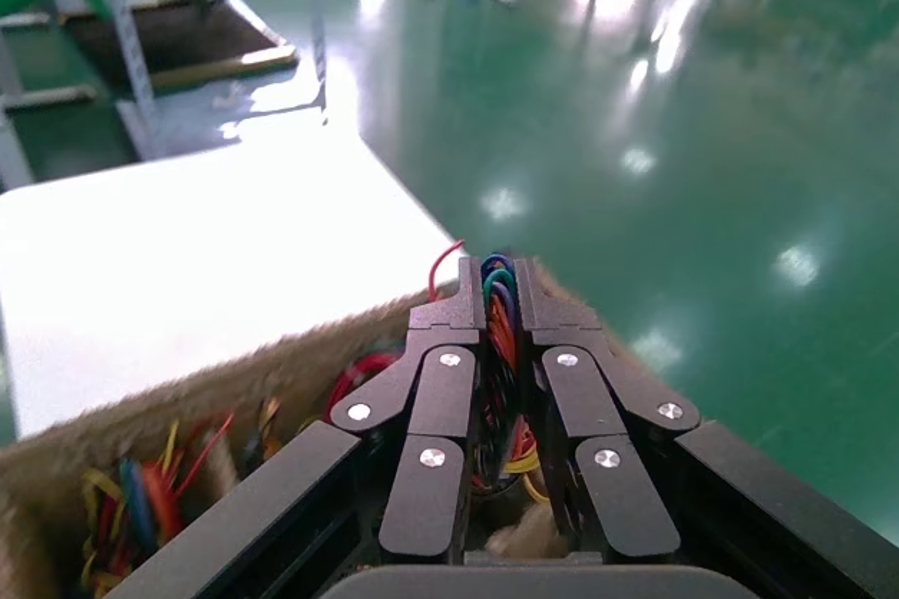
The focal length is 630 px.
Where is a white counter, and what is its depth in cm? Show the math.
Position in the image: (204, 264)
Edge pixels: (1, 320), (393, 175)
Apparent span = √((393 - 1)² + (320 - 175)²) = 418 px
Actual span ≈ 57.3 cm
Depth = focal length · actual span / apparent span = 630 · 57.3 / 418 = 86.4 cm
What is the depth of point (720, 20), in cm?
349.2
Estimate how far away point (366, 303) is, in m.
0.816
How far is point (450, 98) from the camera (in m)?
2.651
